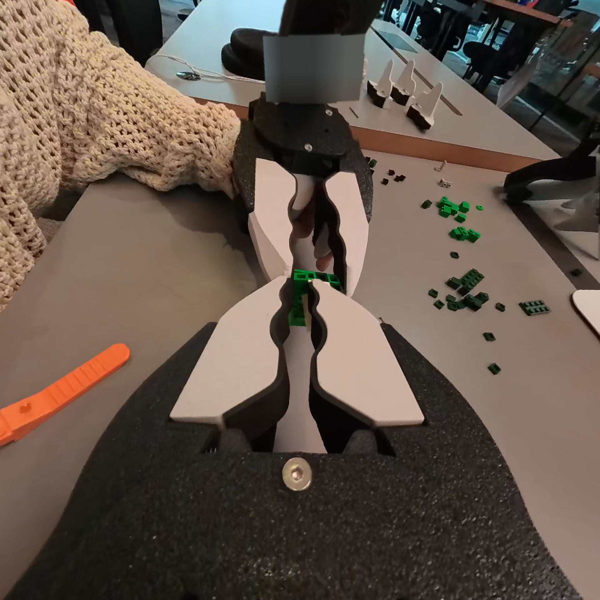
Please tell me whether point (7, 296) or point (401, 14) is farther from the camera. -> point (401, 14)
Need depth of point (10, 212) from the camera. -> approximately 186 mm
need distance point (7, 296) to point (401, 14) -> approximately 5893 mm
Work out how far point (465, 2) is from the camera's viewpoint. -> approximately 2186 mm
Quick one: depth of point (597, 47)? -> approximately 2176 mm
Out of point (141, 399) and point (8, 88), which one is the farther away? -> point (8, 88)
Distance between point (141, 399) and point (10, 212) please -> approximately 229 mm
